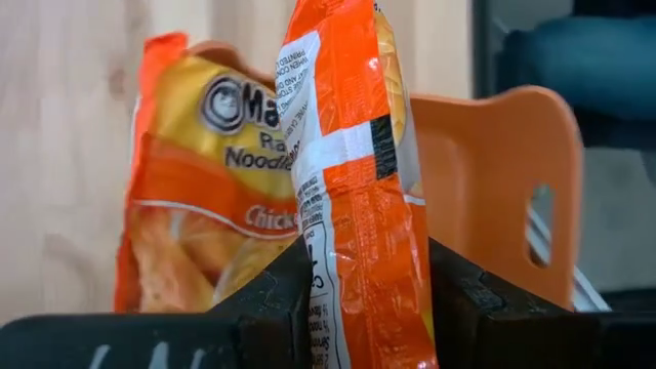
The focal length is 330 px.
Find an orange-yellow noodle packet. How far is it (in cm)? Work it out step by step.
Position in the image: (349, 154)
Edge pixels: (296, 193), (419, 177)
Size in pixels = sqrt((419 - 296)^2 + (193 - 177)^2) = 124 px
Real size: about 3.0 cm
Distance = focal length * real size / size in pixels = 330 * 3.0 / 124 = 8.0 cm
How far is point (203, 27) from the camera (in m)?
0.21
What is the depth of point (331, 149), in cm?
7.7
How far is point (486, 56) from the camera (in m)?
0.27
